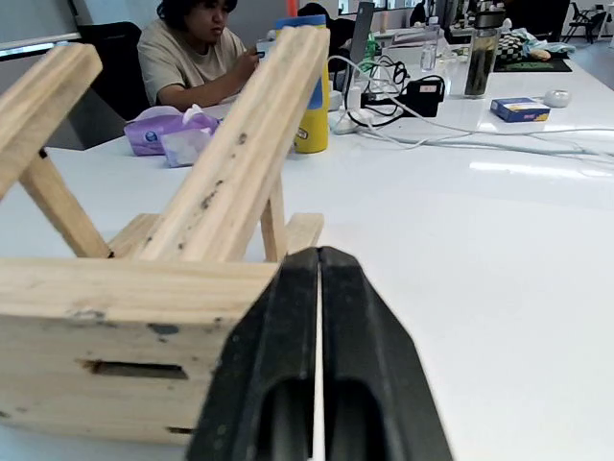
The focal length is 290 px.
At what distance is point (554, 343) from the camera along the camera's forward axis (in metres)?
0.198

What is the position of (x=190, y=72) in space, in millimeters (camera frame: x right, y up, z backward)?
(-429, 618, -1043)

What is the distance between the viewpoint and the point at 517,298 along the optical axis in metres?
0.231

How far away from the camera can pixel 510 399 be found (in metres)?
0.174

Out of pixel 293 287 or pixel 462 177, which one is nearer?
pixel 293 287

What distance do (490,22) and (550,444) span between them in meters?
0.804

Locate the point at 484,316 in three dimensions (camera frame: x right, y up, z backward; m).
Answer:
(0.132, -0.054, -0.222)

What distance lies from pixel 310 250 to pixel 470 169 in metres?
0.414

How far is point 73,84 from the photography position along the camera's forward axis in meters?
0.200

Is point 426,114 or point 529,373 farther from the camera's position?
point 426,114

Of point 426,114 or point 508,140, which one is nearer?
point 508,140

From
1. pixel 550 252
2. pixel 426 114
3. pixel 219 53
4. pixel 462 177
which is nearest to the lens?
pixel 550 252

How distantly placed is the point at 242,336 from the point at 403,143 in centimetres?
53.6

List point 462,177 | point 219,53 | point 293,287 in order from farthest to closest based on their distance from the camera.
point 219,53 → point 462,177 → point 293,287

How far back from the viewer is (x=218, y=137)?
170 mm

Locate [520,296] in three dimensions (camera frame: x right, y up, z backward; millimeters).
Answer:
(168, -40, -233)

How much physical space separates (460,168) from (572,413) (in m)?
0.338

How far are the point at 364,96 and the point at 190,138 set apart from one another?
14.88 inches

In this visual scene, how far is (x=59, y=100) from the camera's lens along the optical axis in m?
0.192

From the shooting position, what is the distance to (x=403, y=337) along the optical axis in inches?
2.49

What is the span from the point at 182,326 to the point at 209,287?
0.014m

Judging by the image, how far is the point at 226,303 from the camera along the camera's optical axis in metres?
0.087

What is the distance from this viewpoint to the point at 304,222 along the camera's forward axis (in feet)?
1.076
